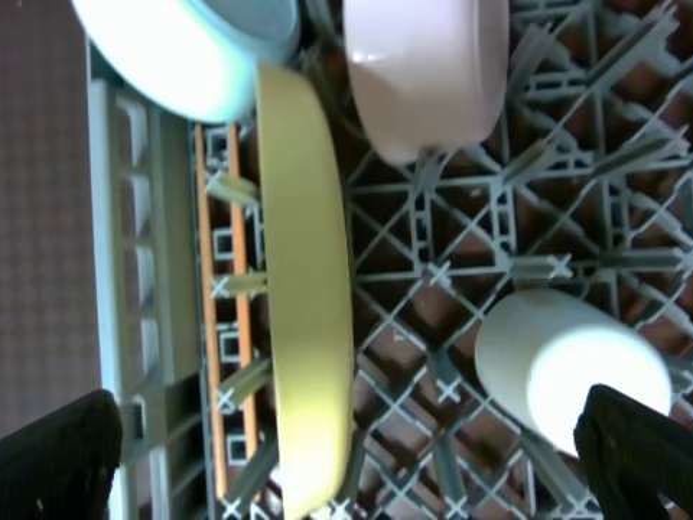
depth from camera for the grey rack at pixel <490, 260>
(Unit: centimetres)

Around 29.9 centimetres

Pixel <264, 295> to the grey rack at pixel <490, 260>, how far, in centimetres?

Around 15.0 centimetres

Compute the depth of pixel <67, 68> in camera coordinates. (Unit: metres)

Around 0.335 metres

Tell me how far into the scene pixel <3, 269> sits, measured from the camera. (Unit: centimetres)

Around 33.9 centimetres

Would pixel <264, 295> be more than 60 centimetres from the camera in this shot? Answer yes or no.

No

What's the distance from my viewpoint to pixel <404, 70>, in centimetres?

Around 19.6 centimetres

